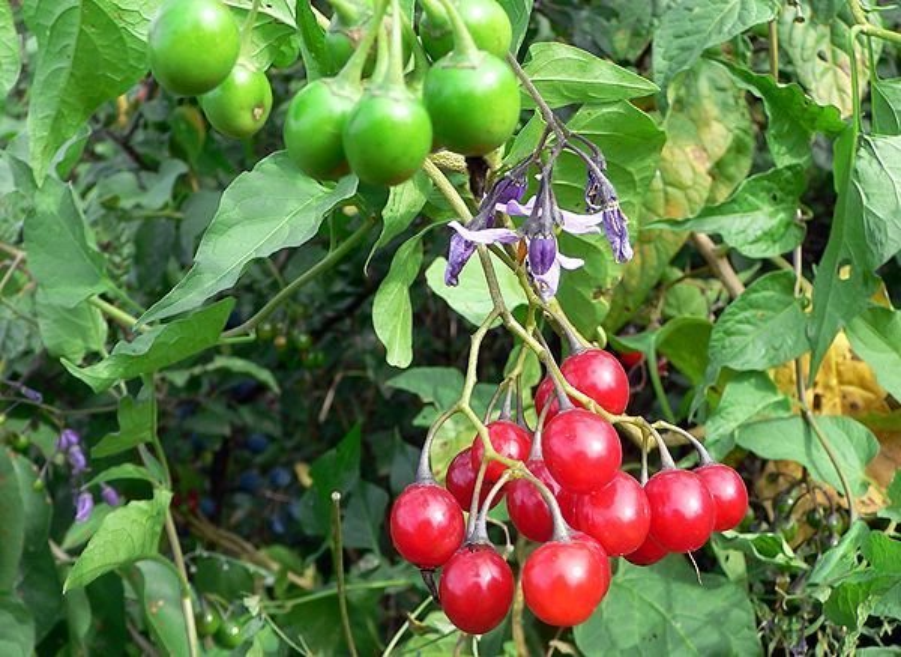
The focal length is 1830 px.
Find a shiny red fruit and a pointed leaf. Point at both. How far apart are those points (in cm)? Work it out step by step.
Shiny red fruit: pixel (589, 382), depth ≈ 21.5 cm
Pointed leaf: pixel (253, 229), depth ≈ 23.4 cm
Gap in the image plane ≈ 4.6 cm
Depth gap = 23.4 − 21.5 = 1.9 cm
Distance = √(gap in the image plane² + depth gap²) = √(4.6² + 1.9²) = 5.0 cm
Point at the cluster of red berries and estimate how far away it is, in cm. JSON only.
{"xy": [577, 499], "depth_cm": 21.0}
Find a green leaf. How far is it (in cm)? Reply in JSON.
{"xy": [846, 245], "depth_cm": 25.8}
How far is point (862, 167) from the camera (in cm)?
25.8
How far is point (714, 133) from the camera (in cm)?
30.8
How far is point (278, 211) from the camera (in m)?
0.237
